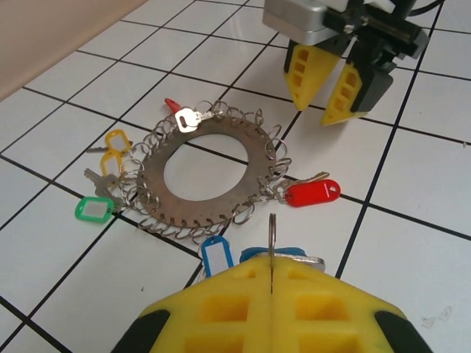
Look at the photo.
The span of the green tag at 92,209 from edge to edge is 2.3 cm.
